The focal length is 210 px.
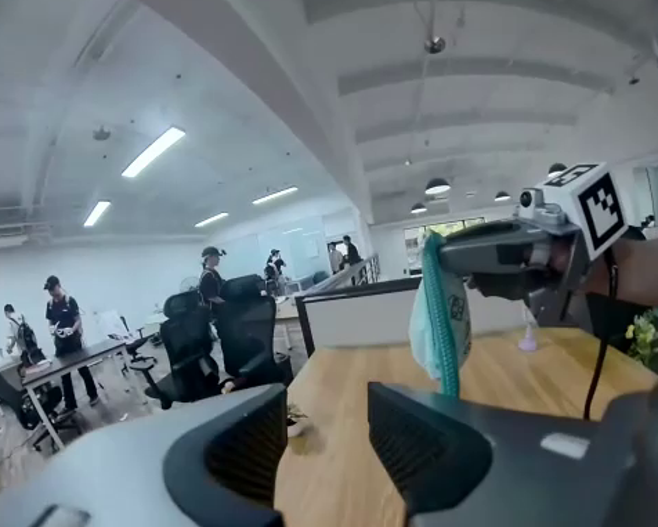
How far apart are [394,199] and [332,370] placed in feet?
20.486

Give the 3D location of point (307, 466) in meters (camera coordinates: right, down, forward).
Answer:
(-0.049, 0.443, 0.334)

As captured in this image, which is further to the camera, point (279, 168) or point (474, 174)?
point (474, 174)

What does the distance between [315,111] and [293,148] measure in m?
3.376

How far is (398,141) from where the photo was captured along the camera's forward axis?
4574 millimetres

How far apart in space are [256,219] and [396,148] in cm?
423.5

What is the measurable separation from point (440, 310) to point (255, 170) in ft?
18.499

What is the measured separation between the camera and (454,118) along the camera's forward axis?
3.761 meters

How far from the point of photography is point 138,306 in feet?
12.768

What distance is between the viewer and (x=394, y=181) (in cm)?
616.4

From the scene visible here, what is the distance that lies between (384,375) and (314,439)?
1.102 ft

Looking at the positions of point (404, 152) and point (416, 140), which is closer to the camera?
point (416, 140)

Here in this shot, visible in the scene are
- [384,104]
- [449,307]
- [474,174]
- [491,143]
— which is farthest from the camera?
[474,174]

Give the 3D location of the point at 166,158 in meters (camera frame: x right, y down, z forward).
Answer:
(-3.035, -2.055, 3.200)

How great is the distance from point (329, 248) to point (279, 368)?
14.855 ft

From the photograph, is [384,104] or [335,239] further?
[335,239]

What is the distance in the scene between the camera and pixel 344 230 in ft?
18.648

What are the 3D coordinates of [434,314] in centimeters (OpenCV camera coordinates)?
(9.8, 4.6, 17.6)

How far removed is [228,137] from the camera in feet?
11.043

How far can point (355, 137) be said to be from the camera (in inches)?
173.36

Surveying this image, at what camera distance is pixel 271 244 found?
5849 mm

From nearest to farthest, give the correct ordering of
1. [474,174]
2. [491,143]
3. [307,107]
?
1. [307,107]
2. [491,143]
3. [474,174]

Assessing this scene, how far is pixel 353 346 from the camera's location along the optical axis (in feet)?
3.096
